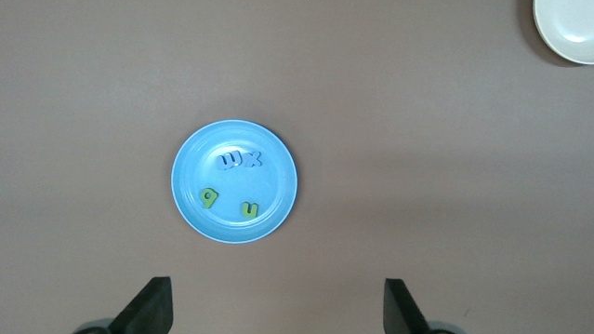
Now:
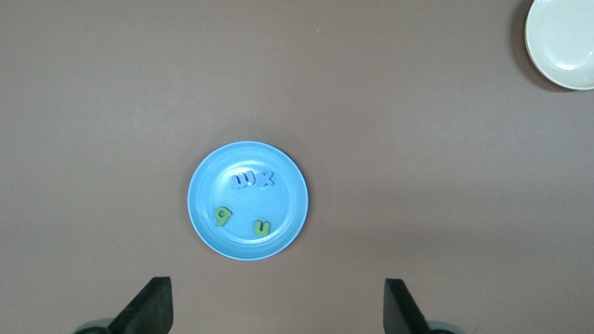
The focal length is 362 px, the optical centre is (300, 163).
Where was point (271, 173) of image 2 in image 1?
[259, 153]
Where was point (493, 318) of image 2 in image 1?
[486, 300]
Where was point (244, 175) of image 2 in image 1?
[231, 155]
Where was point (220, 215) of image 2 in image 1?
[206, 197]
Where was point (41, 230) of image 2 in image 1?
[20, 212]
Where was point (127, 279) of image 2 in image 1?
[112, 262]
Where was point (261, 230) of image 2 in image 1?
[249, 212]
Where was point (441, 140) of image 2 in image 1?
[438, 119]
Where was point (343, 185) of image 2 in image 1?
[335, 166]
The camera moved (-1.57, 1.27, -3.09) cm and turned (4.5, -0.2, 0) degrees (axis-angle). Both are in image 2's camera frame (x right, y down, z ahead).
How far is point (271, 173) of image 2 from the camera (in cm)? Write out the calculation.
Match in image 1: (259, 153)
Lens distortion: small
With the camera's turn undone = (259, 153) rotated by (-4.5, 0.2, 0) degrees = (260, 181)
Shift in x = 260 − 271 = -11 px
Pixels from centre = 260 − 300 = -40 px
Depth = (focal length × move right − pixels from centre × move ahead) ÷ shift = (362 × (-1.57) − (-40) × (-3.09)) ÷ (-11) = (-568.34 − 123.6) ÷ (-11) = -691.94 ÷ (-11) = 62.9 cm
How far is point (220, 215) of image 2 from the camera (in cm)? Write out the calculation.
Match in image 1: (206, 197)
Lens distortion: small
With the camera's turn undone = (206, 197) rotated by (-4.5, 0.2, 0) degrees = (206, 226)
Shift in x = 206 − 220 = -14 px
Pixels from centre = 206 − 300 = -94 px
Depth = (focal length × move right − pixels from centre × move ahead) ÷ shift = (362 × (-1.57) − (-94) × (-3.09)) ÷ (-14) = (-568.34 − 290.46) ÷ (-14) = -858.8 ÷ (-14) = 61.3 cm
